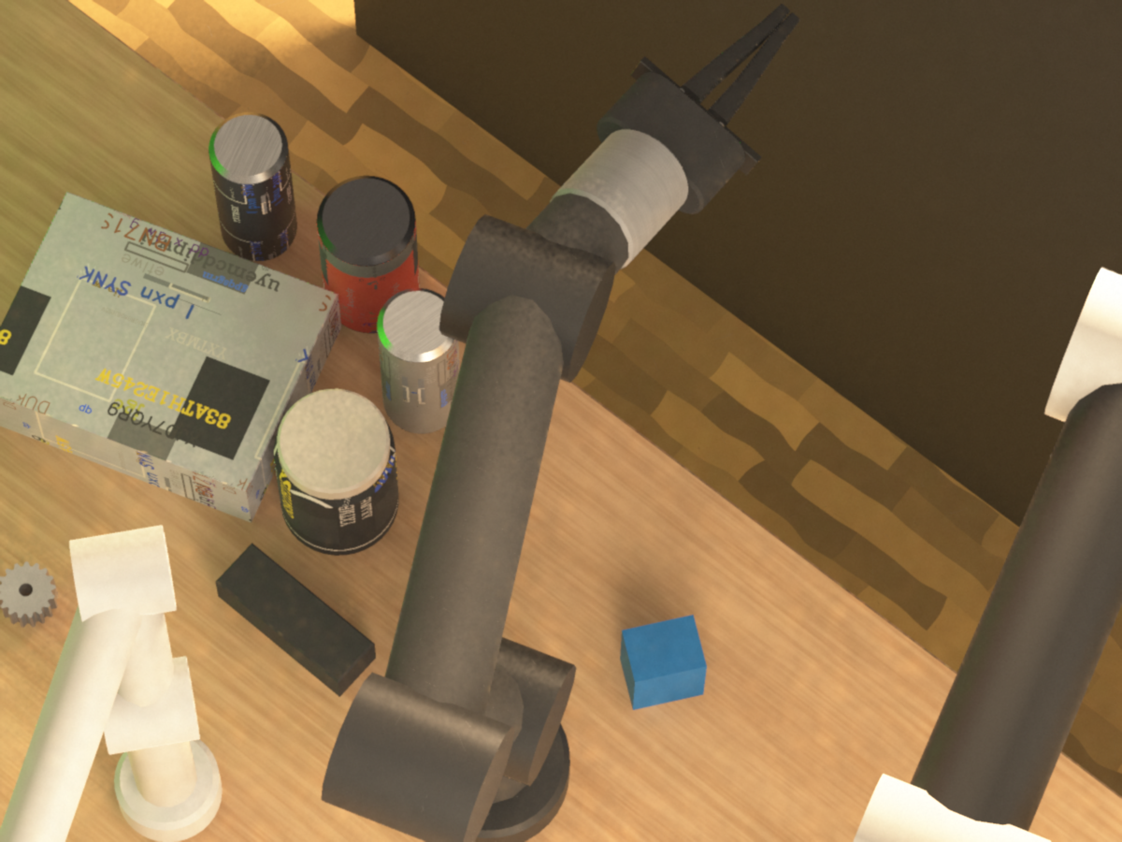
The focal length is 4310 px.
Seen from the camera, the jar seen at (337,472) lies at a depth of 2.80 meters.
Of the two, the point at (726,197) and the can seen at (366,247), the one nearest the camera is the can seen at (366,247).
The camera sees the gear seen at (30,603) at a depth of 2.87 meters.
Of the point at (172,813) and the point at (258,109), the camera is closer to the point at (172,813).
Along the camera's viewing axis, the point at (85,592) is 2.58 meters out.
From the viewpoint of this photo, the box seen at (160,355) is 2.90 meters away.
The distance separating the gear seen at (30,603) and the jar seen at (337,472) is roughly 0.23 meters.
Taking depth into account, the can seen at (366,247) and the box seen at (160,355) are 0.16 meters apart.
